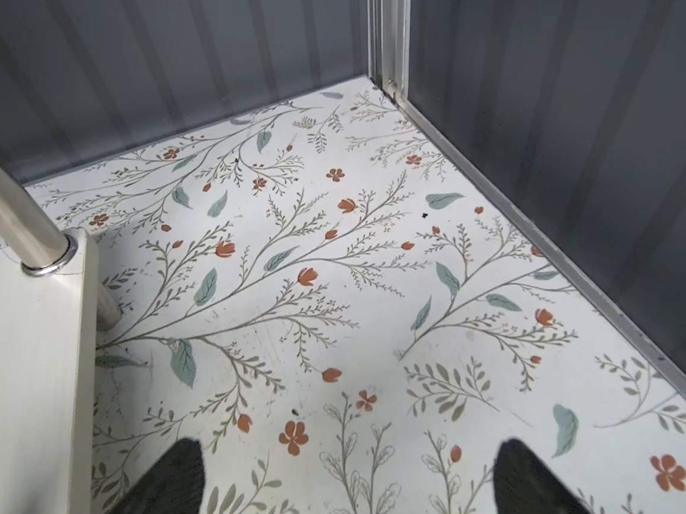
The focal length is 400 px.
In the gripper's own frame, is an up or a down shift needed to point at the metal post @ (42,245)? down
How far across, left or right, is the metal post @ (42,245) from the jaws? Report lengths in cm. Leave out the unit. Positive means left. 17.2
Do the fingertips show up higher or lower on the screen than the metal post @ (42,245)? lower
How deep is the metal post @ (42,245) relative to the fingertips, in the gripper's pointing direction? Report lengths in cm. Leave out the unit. 14.0
